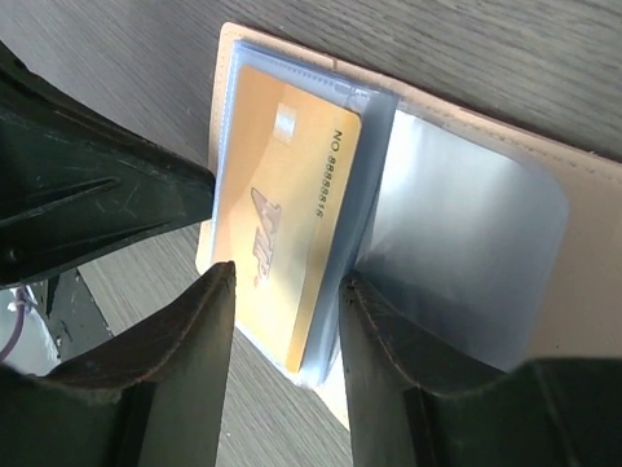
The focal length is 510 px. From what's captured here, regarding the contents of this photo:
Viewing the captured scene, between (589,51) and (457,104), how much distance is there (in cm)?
2.9

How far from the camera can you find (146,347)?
8.4 centimetres

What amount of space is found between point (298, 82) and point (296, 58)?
0.057ft

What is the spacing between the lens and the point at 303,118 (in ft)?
0.462

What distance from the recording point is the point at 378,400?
8.0 centimetres

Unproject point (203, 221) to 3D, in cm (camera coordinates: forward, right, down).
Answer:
(20.7, -4.4, -0.5)

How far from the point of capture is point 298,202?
0.483 ft

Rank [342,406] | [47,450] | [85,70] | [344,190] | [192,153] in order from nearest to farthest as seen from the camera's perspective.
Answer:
[47,450] < [344,190] < [342,406] < [192,153] < [85,70]

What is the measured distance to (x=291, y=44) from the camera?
0.509ft

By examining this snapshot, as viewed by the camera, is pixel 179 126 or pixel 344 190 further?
pixel 179 126

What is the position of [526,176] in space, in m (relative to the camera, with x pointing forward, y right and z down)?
(0.109, 0.046, -0.012)

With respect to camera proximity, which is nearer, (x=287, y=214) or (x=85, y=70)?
(x=287, y=214)

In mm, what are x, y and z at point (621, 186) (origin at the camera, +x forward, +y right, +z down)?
(96, 58, -9)

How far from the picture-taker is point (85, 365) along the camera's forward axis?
0.075 meters

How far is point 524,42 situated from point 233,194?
101 mm

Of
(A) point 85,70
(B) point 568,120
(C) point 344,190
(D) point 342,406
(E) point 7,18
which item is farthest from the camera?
(E) point 7,18

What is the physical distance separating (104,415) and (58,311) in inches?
15.43

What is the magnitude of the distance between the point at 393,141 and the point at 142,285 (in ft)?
0.619

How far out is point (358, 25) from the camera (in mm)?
136

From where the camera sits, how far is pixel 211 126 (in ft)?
0.645

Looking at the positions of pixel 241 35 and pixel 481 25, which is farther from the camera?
pixel 241 35

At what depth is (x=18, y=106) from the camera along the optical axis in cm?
15.0

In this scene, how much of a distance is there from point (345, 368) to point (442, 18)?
0.284 ft
